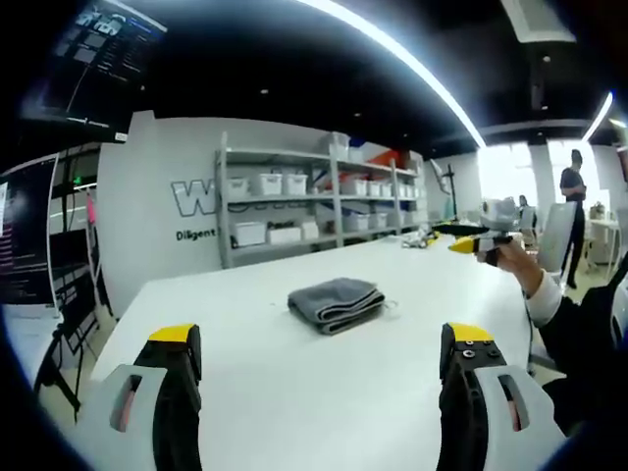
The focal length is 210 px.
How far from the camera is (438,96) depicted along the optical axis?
8.155ft

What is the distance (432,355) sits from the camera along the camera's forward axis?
25.7cm

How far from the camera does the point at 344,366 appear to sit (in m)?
0.276

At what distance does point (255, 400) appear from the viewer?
202 mm

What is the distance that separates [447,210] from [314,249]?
2140 millimetres

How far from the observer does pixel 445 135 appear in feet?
12.848

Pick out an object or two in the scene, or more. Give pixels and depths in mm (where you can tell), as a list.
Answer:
- white table [295, 392]: 222 mm
- grey towel [336, 302]: 409 mm
- dark monitor stand [39, 254]
- person [571, 181]

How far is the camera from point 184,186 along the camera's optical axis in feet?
7.393

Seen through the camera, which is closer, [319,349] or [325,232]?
[319,349]

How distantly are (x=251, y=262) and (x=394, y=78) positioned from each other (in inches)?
131.12

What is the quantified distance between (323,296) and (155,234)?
258.9 cm

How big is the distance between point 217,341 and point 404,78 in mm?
3355

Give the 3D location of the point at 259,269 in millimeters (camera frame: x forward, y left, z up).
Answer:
(989, 290, -177)

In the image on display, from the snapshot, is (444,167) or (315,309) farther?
(444,167)

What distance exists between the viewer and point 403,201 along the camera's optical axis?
4.942 meters

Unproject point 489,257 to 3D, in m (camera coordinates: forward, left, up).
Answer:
(0.330, -0.367, -0.051)

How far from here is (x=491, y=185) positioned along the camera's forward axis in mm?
4010

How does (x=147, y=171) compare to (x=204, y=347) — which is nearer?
(x=204, y=347)
